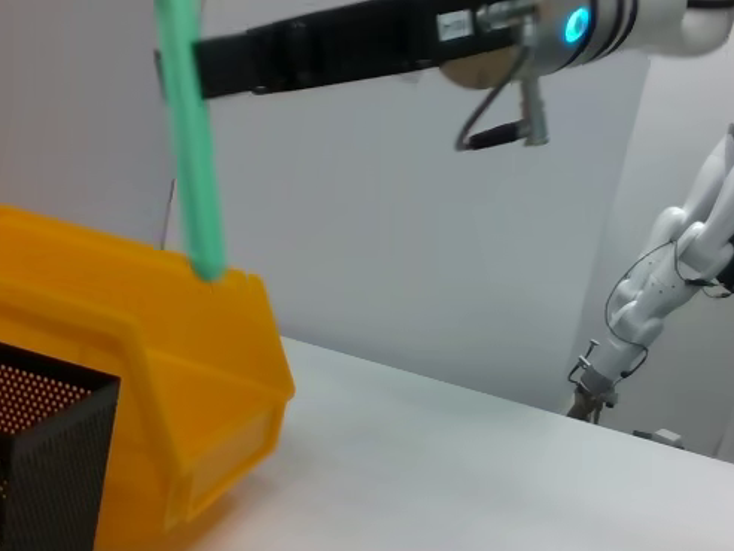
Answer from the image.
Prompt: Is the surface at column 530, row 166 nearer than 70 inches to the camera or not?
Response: yes

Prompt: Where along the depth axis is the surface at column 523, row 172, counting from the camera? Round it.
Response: 31 inches

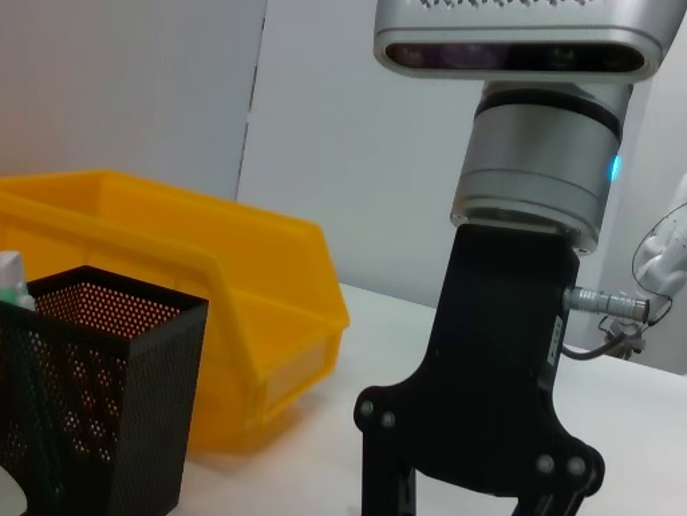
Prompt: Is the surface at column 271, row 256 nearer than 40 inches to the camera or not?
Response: yes

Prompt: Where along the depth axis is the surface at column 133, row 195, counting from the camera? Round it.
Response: 23 inches

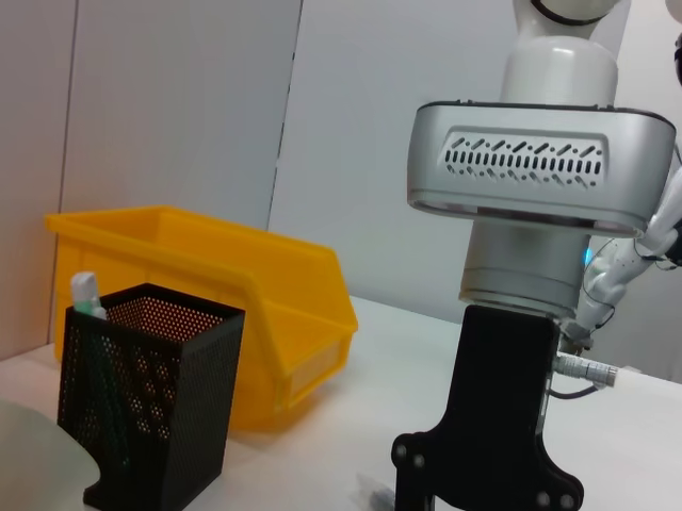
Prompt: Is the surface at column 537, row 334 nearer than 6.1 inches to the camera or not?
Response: no

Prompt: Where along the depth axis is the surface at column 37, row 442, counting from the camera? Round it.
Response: 13 inches

